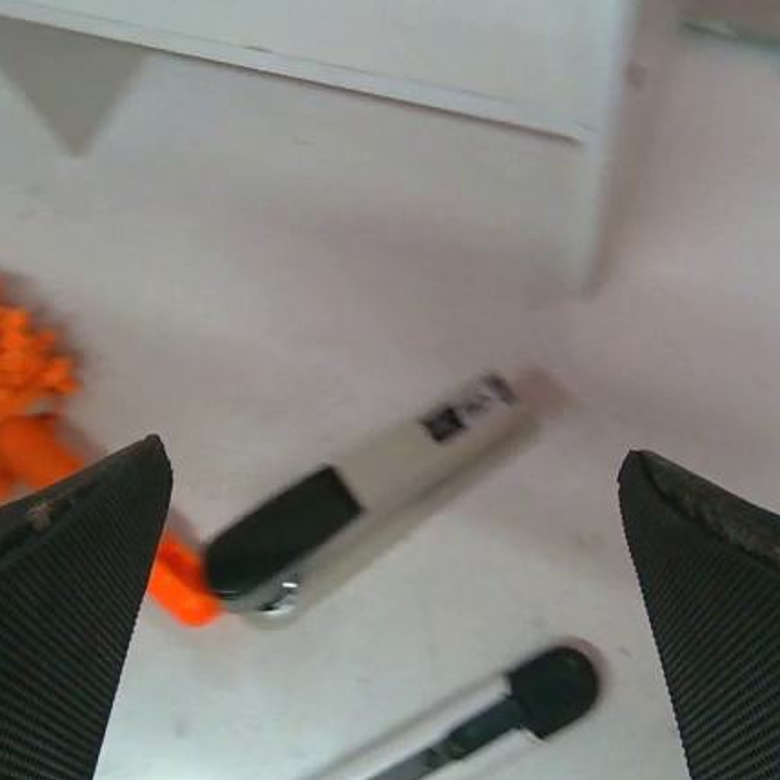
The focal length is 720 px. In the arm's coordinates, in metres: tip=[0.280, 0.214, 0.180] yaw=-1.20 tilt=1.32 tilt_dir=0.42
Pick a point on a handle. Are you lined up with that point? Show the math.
Handle: pixel (33, 455)
Where the gripper would land if lowered straight down: (468, 591)
Gap right in the image: about -0.198 m
Gap up in the image: about 0.059 m
Image right, in the arm's axes = (cos(yaw), sin(yaw)) = (cos(-1.20), sin(-1.20)) = (0.362, -0.932)
Image up, in the arm's axes = (-sin(yaw), cos(yaw)) = (0.932, 0.362)
Move = gap right * image right + gap up * image up = -0.198 * (0.362, -0.932) + 0.059 * (0.932, 0.362) = (-0.017, 0.206) m
Target = tip + move = (0.280, 0.214) + (-0.017, 0.206) = (0.263, 0.420) m
Length of the move = sqrt((-0.017)^2 + 0.206^2) = 0.207 m
Lined up (within 0.02 m)? 0.207 >= 0.02, so no
